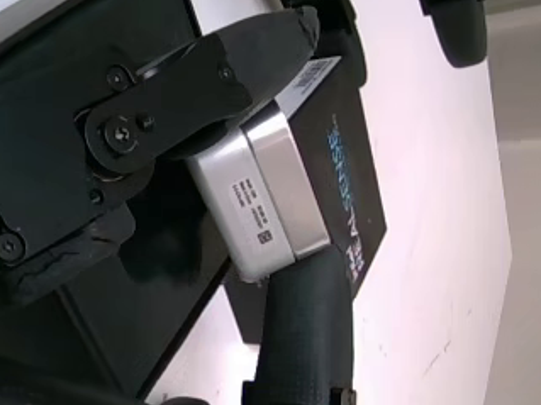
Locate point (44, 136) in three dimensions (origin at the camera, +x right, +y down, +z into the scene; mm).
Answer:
(-28, -8, 82)

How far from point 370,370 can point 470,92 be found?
425mm

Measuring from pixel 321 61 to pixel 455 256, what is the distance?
41.4 cm

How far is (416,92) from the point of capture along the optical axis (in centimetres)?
56.0

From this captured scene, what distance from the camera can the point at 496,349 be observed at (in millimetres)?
857

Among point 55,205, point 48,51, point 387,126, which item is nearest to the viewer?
point 55,205

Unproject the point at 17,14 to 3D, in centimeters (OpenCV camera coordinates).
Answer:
(-6.2, -4.6, 16.2)

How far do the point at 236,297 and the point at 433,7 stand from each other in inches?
5.87

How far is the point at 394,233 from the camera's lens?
0.491m

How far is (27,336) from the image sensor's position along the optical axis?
150 millimetres

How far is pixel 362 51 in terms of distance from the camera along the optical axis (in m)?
0.329

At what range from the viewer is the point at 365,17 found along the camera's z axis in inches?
17.66

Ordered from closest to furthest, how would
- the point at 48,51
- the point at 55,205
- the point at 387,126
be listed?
the point at 55,205
the point at 48,51
the point at 387,126

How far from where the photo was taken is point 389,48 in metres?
0.495

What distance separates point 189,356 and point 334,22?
163mm

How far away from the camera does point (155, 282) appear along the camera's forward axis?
17.0 centimetres

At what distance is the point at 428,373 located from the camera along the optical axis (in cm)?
56.2

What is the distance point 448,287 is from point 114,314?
0.529 metres

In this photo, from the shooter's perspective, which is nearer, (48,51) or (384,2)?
(48,51)

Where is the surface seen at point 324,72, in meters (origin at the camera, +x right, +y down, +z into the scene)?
(0.022, -0.054, 0.288)

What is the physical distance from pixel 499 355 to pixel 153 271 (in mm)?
770
